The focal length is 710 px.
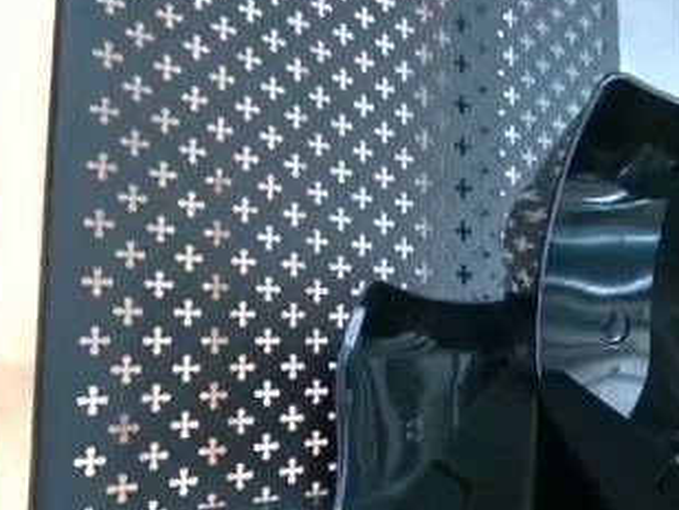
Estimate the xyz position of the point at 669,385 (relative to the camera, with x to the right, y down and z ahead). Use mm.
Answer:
(67, 27, 135)

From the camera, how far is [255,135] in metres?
0.231

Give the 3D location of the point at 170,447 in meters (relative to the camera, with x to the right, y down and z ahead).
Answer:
(-0.046, 0.054, 0.211)

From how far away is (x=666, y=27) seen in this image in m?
1.701

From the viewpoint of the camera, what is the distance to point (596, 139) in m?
0.123

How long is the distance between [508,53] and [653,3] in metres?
1.683

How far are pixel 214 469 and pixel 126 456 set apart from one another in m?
0.024

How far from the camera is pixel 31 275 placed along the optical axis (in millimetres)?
324

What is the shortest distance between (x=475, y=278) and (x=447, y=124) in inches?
2.26

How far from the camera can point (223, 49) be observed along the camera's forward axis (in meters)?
0.229

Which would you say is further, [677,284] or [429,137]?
[429,137]

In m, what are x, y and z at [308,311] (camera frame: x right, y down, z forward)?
(-0.009, 0.018, 0.232)

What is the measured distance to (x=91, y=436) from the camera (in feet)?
0.667

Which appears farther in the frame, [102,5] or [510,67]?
[510,67]

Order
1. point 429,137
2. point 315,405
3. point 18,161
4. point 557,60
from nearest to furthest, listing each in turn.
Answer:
point 315,405 < point 429,137 < point 557,60 < point 18,161

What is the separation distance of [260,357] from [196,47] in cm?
9.5

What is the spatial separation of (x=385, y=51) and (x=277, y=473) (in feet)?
0.477

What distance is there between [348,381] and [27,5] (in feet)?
0.746

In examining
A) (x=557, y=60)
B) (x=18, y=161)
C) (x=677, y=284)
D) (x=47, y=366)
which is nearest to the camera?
(x=677, y=284)

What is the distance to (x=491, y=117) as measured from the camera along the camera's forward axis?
0.882 feet

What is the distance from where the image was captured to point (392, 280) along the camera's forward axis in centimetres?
24.5

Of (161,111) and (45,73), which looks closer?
(161,111)

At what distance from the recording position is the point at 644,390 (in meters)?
0.134
